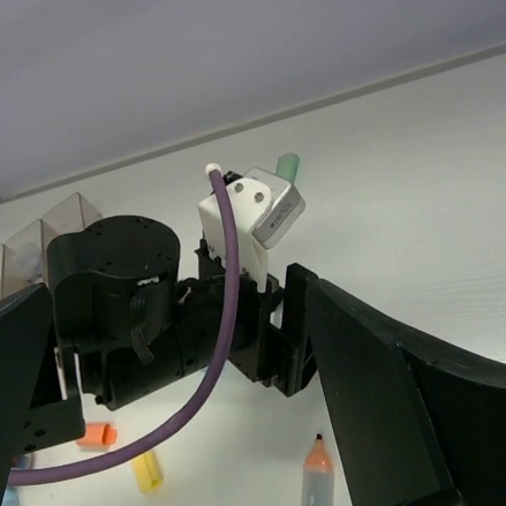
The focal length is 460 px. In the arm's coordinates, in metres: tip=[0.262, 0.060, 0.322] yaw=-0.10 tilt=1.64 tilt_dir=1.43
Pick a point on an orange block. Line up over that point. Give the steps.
Orange block: at (96, 436)
Where the gripper would land: (388, 504)
Error right in the picture ≈ -0.274 m
Error up in the picture ≈ 0.096 m
Picture right, in the arm's axes = (cos(yaw), sin(yaw)) = (cos(-0.10), sin(-0.10)) = (0.995, -0.100)
Picture up, in the arm's axes = (-sin(yaw), cos(yaw)) = (0.100, 0.995)
Move = error right × picture right + error up × picture up = -0.274 × (0.995, -0.100) + 0.096 × (0.100, 0.995) = (-0.263, 0.123) m
Target = tip + move = (0.262, 0.060) + (-0.263, 0.123) = (-0.001, 0.183) m
Length of the move = √((-0.263)² + 0.123²) = 0.290 m
Already lined up (within 0.02 m)? 0.290 ≥ 0.02, so no
